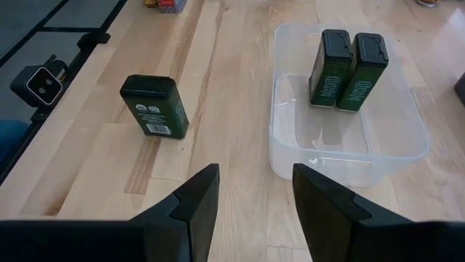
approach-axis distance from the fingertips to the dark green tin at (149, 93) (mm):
151
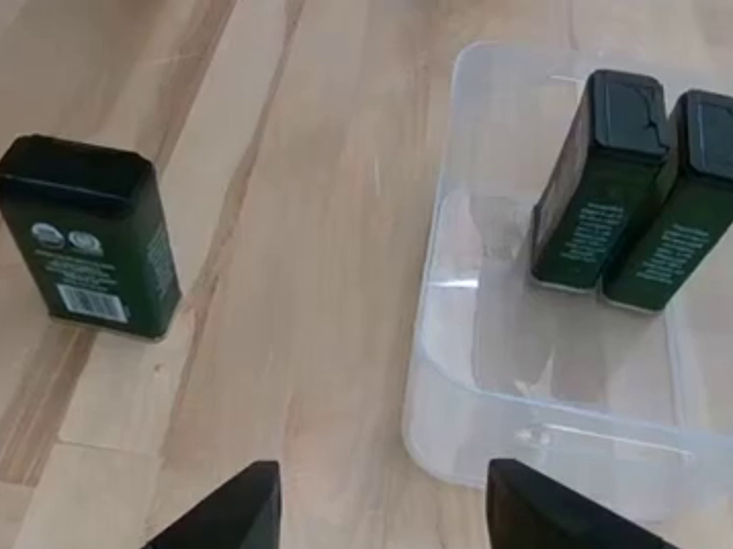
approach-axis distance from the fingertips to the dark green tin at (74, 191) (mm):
150
